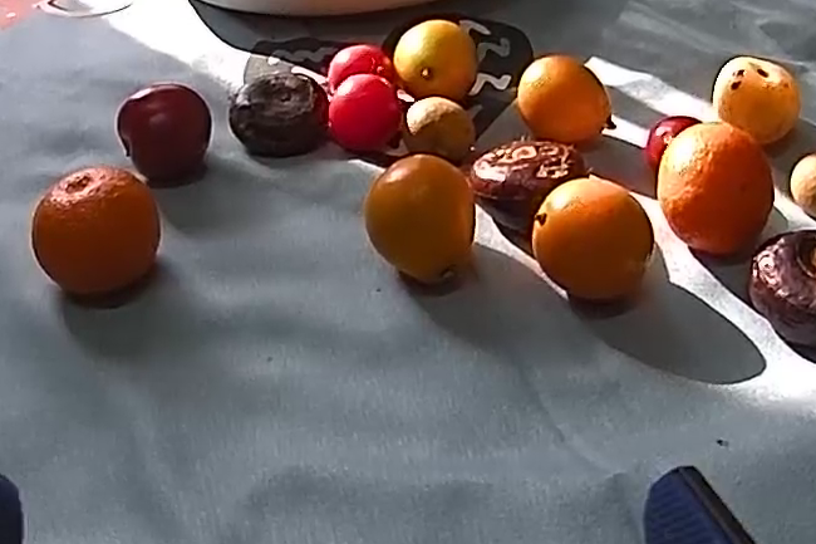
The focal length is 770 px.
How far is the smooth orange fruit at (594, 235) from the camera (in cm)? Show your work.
Actual span: about 3.7 cm
Edge pixels: (566, 292), (619, 186)
Apparent span = sqrt((619 - 566)^2 + (292 - 186)^2) = 119 px
Depth = focal length * actual span / apparent span = 770 * 3.7 / 119 = 23.9 cm
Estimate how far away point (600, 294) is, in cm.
23.2
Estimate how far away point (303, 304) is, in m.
0.254
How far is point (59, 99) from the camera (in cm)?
37.9
